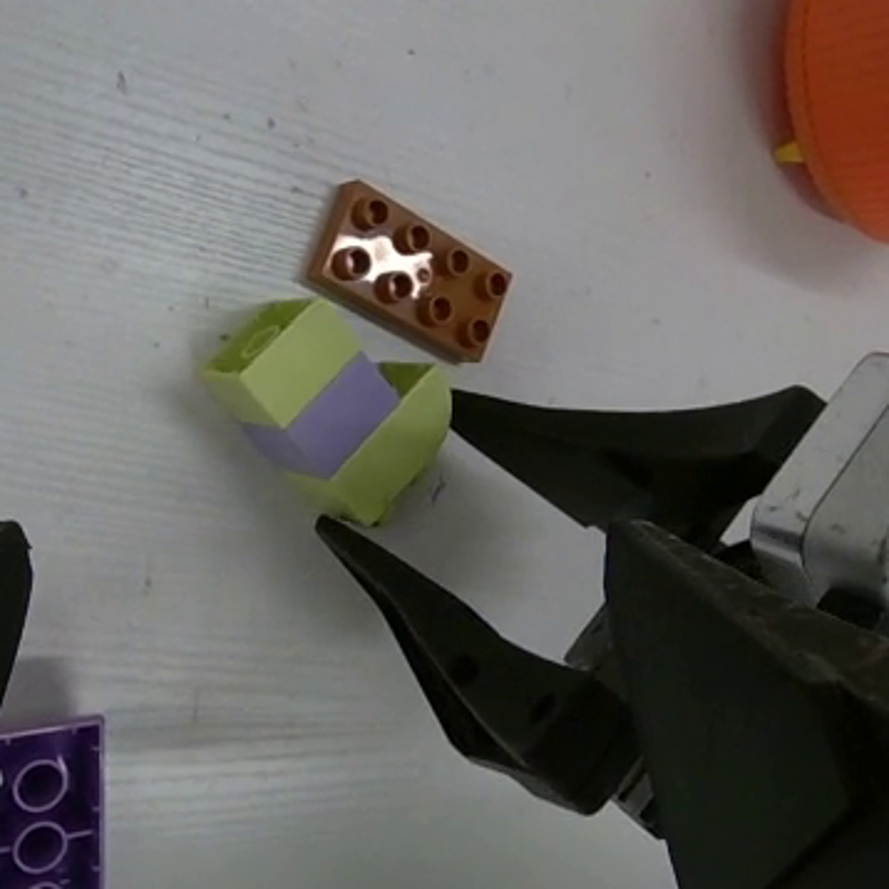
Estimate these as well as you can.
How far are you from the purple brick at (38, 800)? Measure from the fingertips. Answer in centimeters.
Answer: 13.7cm
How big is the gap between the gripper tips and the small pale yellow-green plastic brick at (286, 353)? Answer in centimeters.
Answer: 11.3cm
